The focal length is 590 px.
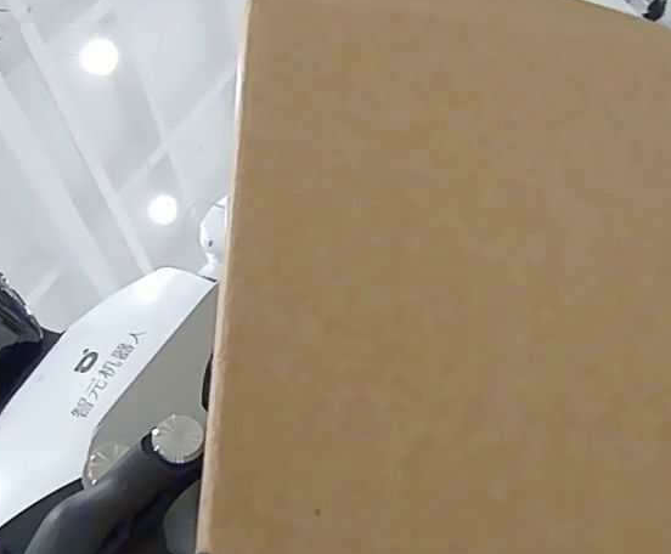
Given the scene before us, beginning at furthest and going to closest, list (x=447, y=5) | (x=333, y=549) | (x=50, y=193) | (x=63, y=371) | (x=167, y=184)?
(x=167, y=184) > (x=50, y=193) > (x=63, y=371) > (x=447, y=5) > (x=333, y=549)

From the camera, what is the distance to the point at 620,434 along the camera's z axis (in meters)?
0.065

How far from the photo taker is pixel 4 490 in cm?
37.6

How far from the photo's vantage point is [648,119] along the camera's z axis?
0.293 ft

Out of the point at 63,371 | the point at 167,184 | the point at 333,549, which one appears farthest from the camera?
the point at 167,184

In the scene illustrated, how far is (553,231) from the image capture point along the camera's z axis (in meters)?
0.076

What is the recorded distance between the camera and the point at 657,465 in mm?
64

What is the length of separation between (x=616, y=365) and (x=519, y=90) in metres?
0.042

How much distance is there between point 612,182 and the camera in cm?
8.2

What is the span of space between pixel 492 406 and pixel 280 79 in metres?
0.052

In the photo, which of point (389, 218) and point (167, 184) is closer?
point (389, 218)

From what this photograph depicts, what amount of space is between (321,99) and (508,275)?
0.035 metres

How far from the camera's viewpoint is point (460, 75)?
8.6 centimetres

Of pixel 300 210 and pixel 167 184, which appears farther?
pixel 167 184

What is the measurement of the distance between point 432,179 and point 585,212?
21 mm

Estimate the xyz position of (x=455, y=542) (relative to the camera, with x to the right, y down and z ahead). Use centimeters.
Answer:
(1.1, 2.4, 5.5)

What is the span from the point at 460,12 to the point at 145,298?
40.2 cm

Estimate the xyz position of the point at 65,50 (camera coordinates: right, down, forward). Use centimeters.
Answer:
(-189.5, -157.8, 380.0)

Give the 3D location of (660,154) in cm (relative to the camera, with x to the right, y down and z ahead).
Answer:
(4.6, -1.8, 8.6)

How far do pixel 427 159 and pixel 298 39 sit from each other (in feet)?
0.091

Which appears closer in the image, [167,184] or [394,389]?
[394,389]

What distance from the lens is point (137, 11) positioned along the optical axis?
4.124 m

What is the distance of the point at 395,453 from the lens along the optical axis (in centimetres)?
5.9
